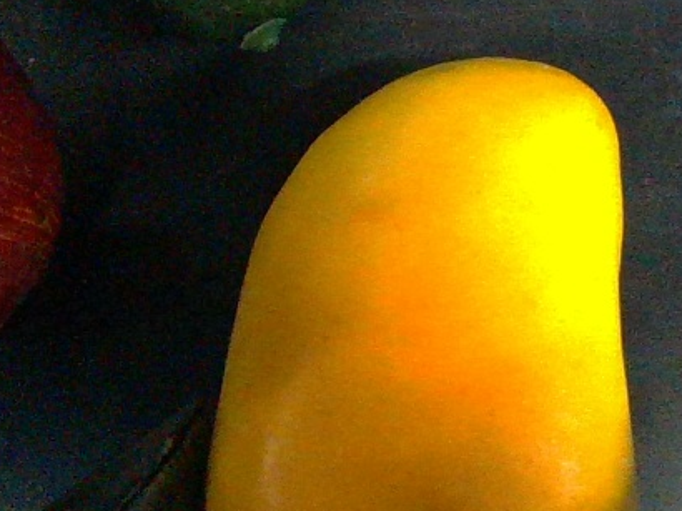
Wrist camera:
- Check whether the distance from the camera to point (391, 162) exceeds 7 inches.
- No
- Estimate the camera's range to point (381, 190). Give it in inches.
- 3.3 inches
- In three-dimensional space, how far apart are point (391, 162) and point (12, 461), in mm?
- 94 millimeters
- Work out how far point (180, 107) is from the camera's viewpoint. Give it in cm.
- 13.9 centimeters
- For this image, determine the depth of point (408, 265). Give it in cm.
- 7.8 centimeters
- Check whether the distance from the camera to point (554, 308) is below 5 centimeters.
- No
